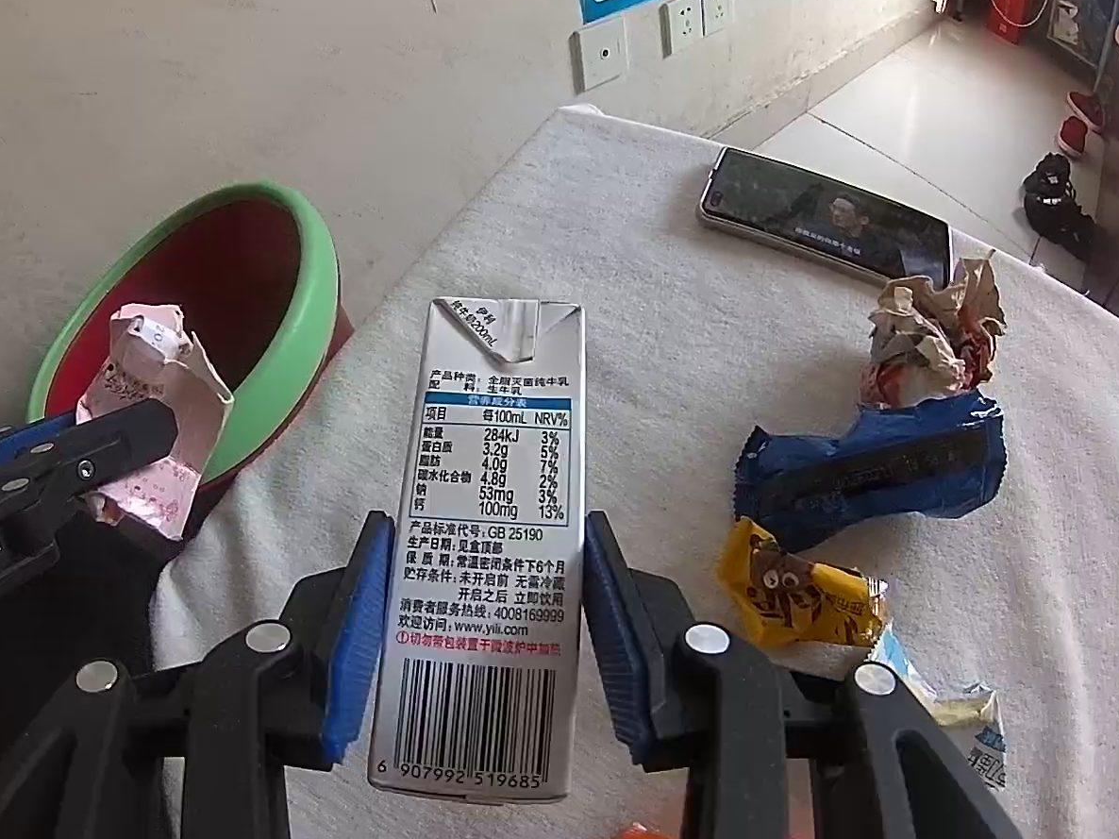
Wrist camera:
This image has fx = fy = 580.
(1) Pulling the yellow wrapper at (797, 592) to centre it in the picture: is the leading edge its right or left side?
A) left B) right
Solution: A
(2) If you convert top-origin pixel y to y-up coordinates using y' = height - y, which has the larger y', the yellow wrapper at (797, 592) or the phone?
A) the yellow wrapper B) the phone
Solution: B
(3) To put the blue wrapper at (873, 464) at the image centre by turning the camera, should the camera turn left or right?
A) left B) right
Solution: B
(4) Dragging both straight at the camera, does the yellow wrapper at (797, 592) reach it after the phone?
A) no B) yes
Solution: A
